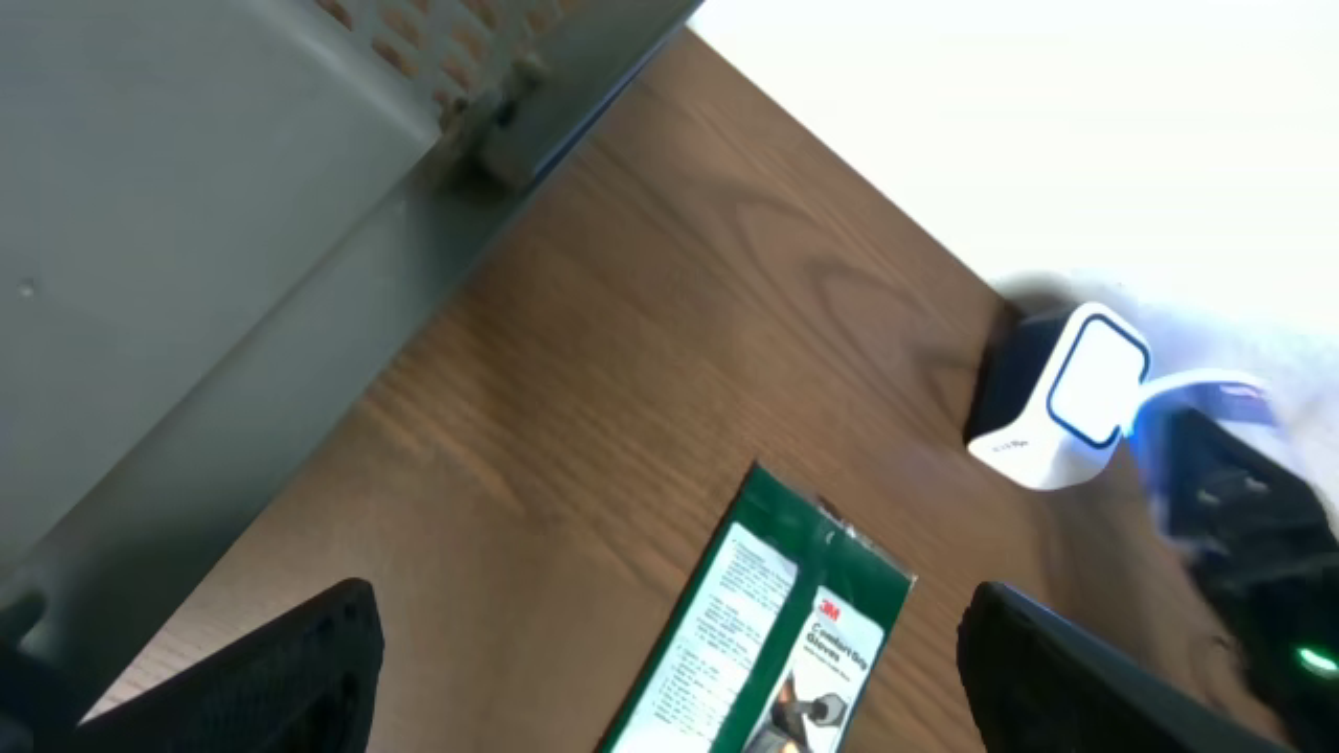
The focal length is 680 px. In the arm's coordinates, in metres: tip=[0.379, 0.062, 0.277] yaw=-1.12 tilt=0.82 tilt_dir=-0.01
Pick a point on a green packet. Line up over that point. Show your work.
Green packet: pixel (768, 645)
Going straight down, the gripper lands at: (423, 571)
Offset right in the picture ≈ 0.197 m
Offset up in the picture ≈ -0.041 m
Picture right, in the arm's axes = (cos(yaw), sin(yaw)) = (cos(-1.12), sin(-1.12)) = (0.436, -0.900)
Picture up, in the arm's axes = (-sin(yaw), cos(yaw)) = (0.900, 0.436)
Move = offset right × picture right + offset up × picture up = 0.197 × (0.436, -0.900) + (-0.041) × (0.900, 0.436) = (0.049, -0.195) m
Goal = tip + move = (0.379, 0.062) + (0.049, -0.195) = (0.428, -0.133) m
Length of the move = √(0.049² + (-0.195)²) = 0.201 m
Lined up to begin with (within 0.02 m)? 0.201 ≥ 0.02, so no
